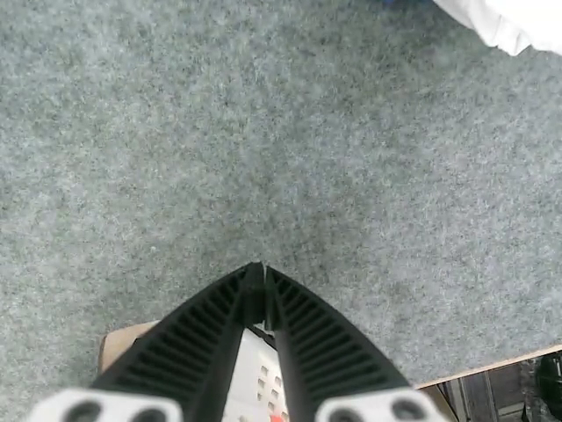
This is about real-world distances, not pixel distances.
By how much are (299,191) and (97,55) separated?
0.391ft

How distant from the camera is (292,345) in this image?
0.314 feet

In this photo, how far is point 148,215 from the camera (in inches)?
8.45

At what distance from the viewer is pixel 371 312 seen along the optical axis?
0.233m

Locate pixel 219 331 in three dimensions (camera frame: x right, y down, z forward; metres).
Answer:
(-0.018, 0.030, 0.100)

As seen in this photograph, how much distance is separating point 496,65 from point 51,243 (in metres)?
0.252

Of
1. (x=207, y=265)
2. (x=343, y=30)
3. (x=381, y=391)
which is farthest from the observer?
(x=207, y=265)

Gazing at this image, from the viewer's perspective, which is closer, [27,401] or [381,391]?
[381,391]

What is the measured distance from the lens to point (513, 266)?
0.229m

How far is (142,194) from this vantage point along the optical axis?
21.1 cm

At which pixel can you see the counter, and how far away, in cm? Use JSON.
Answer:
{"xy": [264, 132], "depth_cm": 20.4}

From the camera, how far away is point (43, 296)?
22.6 cm

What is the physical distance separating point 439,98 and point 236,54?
10.4cm

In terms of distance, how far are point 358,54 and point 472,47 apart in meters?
0.057

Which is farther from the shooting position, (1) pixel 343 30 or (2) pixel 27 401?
(2) pixel 27 401

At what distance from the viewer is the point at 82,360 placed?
0.238m

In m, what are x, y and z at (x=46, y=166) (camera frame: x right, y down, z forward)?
(-0.126, -0.023, 0.206)

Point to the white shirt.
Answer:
(509, 21)

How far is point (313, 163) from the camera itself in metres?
0.209
